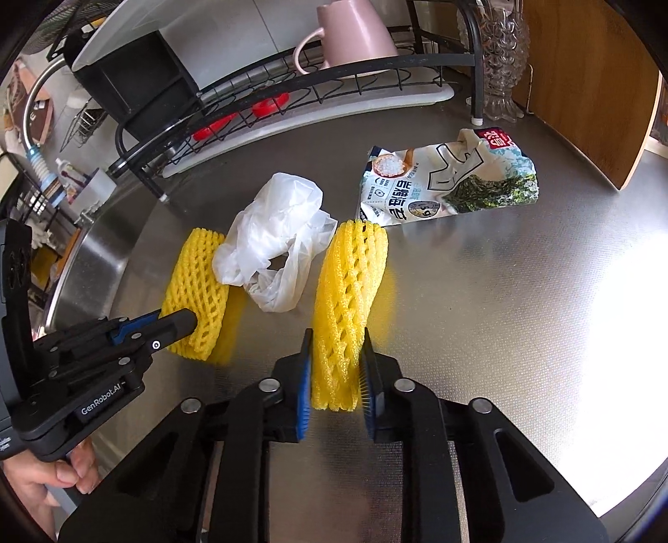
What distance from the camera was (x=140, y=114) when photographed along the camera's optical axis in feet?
0.771

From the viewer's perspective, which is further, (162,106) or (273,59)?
(273,59)

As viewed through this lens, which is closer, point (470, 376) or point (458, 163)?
point (470, 376)

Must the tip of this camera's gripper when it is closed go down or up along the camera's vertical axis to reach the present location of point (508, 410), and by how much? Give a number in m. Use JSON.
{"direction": "down", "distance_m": 0.030}

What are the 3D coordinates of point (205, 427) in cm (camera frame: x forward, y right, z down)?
(6.0, -3.8, 4.5)

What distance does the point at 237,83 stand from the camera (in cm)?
34.8

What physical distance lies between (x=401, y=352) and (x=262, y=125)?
0.239 meters

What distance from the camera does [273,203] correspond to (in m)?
0.132

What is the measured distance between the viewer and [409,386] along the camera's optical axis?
0.075 meters

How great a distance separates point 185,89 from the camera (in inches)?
12.48

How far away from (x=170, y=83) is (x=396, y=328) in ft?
1.592

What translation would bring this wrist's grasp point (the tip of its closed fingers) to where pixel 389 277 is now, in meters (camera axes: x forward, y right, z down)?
(0.017, 0.031, -0.035)

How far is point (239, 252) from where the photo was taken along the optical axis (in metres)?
0.139

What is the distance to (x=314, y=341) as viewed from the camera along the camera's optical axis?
10.7cm

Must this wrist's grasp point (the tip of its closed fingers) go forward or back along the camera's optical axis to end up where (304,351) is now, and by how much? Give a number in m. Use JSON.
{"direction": "back", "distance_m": 0.030}

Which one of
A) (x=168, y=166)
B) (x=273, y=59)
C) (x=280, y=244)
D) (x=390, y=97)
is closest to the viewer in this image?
(x=280, y=244)

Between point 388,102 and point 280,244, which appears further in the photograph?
point 388,102

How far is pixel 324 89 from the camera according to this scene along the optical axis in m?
0.224

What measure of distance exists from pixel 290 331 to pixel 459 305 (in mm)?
97

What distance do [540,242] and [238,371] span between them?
0.688ft

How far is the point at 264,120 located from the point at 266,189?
0.142 meters

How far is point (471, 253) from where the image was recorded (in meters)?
0.137

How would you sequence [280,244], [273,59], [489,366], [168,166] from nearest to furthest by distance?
[489,366] → [280,244] → [168,166] → [273,59]

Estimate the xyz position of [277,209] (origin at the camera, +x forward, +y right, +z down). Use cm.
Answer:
(13.1, -3.0, -3.5)

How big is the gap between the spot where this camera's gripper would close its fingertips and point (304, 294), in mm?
42

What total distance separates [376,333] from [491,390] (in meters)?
0.069

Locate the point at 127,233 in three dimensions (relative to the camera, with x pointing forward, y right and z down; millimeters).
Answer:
(585, -620, -125)
